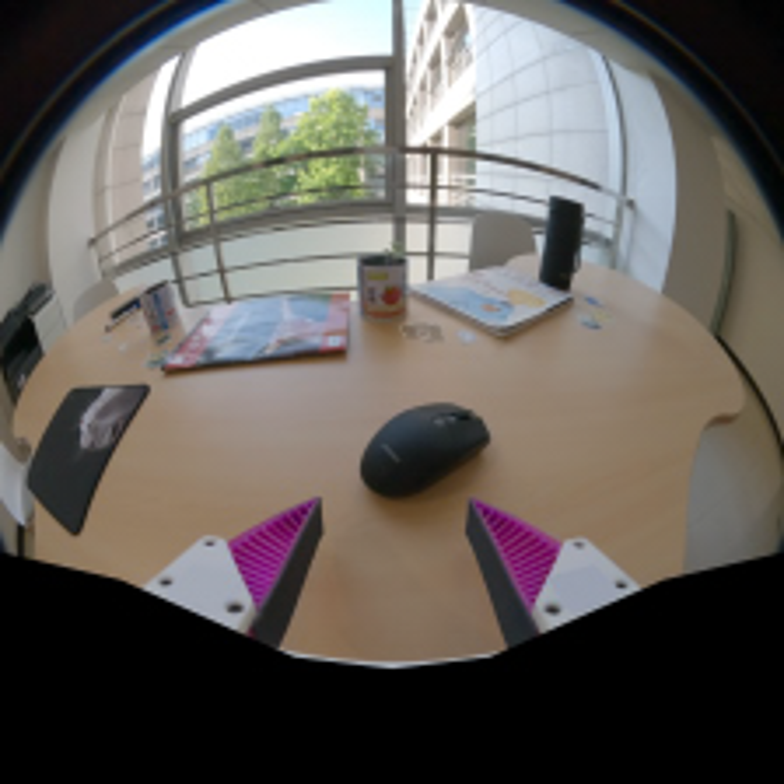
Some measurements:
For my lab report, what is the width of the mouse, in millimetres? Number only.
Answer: 56
